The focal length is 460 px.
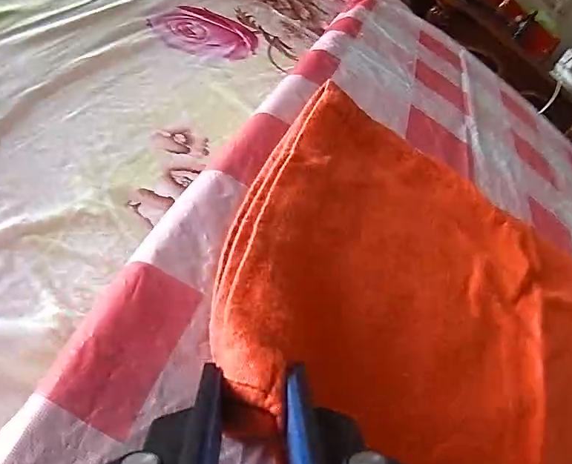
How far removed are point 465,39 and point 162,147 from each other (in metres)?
0.89

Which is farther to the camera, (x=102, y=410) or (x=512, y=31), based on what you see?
(x=512, y=31)

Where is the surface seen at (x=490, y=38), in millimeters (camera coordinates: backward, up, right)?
(-939, 464, 485)

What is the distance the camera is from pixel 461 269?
0.655 feet

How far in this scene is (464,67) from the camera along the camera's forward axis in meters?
0.44

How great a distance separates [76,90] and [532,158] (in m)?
0.40

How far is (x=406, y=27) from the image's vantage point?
429 mm

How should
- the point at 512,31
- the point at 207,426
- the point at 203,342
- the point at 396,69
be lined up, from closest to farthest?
1. the point at 207,426
2. the point at 203,342
3. the point at 396,69
4. the point at 512,31

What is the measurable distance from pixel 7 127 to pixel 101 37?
0.16 meters

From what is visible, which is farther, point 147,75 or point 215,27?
point 215,27

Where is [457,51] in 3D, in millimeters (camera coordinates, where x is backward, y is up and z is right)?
(-468, 207, 196)

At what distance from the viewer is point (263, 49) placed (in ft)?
1.70

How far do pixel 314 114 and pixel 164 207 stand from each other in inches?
5.61

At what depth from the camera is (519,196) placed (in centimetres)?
30.0

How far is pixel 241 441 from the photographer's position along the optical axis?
4.60 inches

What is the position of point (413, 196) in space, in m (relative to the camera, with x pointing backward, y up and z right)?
(-0.216, 0.018, 0.062)

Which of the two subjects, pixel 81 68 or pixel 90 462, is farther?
pixel 81 68

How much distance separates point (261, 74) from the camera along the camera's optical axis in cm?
47.7

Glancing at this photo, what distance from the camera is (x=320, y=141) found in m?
0.21

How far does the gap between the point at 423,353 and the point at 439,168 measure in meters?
0.12

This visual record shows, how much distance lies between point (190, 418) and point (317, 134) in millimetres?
150

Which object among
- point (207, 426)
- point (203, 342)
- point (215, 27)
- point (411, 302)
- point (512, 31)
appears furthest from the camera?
point (512, 31)

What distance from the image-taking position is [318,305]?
15.0 cm
